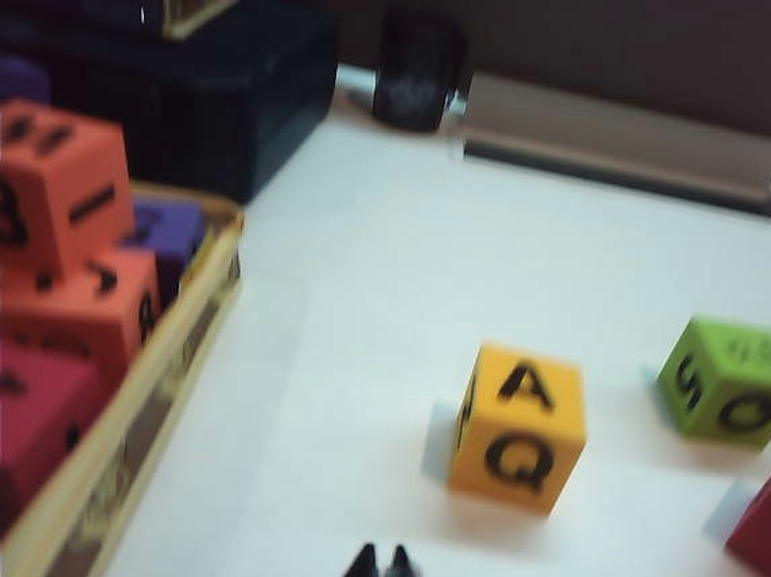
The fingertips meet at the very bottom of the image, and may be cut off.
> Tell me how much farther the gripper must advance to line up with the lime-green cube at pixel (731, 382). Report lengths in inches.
The lime-green cube at pixel (731, 382): 8.1 inches.
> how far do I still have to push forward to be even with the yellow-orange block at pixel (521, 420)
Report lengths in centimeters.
Around 14.2 centimeters to go.
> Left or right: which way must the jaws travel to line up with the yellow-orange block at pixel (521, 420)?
Right for the yellow-orange block at pixel (521, 420).
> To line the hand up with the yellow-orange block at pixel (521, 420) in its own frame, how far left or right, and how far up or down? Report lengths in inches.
Move 1.6 inches right and 3.2 inches down.
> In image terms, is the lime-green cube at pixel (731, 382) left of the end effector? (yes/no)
No.
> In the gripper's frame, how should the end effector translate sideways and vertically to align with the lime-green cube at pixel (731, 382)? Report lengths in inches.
The gripper should go 6.3 inches right and 4.1 inches down.
